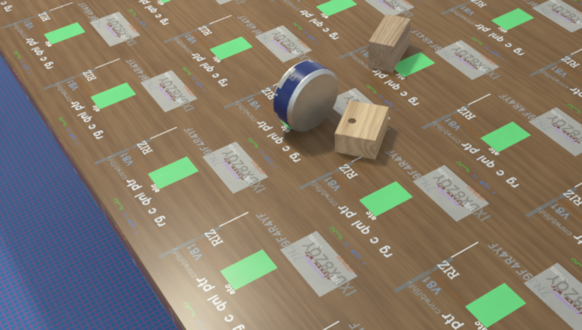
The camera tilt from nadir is 47 degrees.
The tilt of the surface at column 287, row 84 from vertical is 50 degrees.
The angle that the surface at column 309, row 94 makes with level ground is 90 degrees.
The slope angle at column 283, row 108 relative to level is 79 degrees.
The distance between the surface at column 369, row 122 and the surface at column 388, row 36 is 6.5 inches.
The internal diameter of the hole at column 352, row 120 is 0.4 inches.
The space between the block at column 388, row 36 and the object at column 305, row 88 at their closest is 3.7 inches.
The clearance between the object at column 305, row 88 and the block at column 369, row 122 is 0.6 inches.
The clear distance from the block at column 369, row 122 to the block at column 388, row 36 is 4.2 inches.
